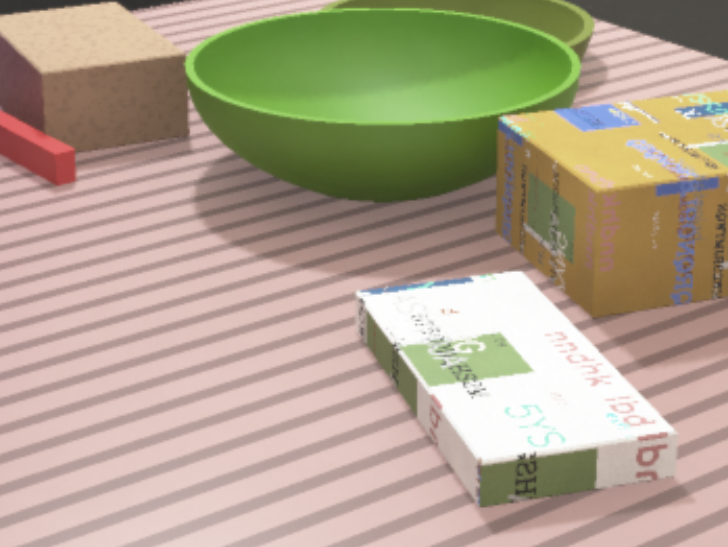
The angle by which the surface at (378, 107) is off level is 33°.
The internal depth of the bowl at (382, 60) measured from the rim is 4.4 cm.
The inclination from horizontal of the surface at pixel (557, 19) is 71°.
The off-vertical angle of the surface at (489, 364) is 90°.
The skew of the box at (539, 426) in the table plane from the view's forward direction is 17°.
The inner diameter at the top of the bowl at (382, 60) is 15.2 cm.
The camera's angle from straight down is 66°.
